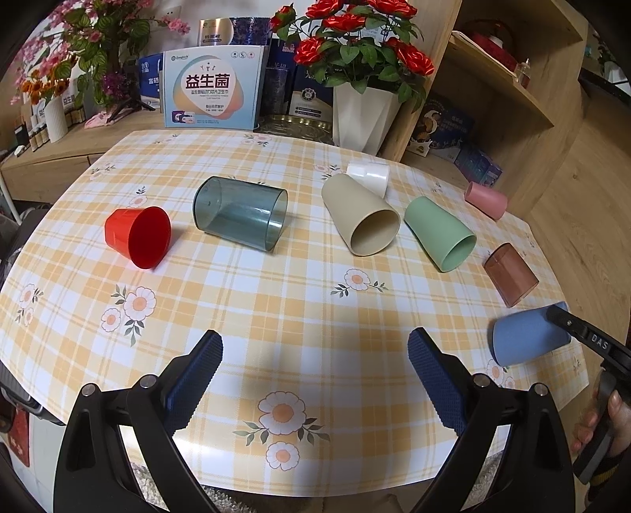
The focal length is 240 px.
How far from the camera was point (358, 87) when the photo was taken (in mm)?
358

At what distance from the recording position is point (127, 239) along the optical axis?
0.179 meters

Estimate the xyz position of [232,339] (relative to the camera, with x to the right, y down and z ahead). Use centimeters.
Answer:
(-7.2, 6.9, 20.2)

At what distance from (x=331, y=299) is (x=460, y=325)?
17.4 centimetres

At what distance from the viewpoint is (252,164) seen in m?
0.391

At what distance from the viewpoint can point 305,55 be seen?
336mm

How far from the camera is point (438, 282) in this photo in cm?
30.2

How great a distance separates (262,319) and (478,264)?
0.365 metres

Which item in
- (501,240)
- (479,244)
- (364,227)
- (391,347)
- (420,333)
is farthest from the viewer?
(501,240)

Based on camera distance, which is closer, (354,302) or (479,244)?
(354,302)

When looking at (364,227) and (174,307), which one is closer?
(174,307)

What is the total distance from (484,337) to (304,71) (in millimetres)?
778

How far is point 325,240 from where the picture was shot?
0.304 meters

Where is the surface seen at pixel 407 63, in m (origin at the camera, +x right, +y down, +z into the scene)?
(0.164, -0.350, 0.295)

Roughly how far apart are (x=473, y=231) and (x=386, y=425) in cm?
42.2

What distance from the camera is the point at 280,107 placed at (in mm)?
635

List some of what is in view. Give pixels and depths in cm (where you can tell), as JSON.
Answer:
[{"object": "printed box", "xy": [213, 95], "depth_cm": 46.7}, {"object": "round table", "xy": [276, 308], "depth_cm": 23.2}, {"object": "blue cup", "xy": [527, 336]}]

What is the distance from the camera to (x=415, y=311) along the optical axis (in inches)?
10.36
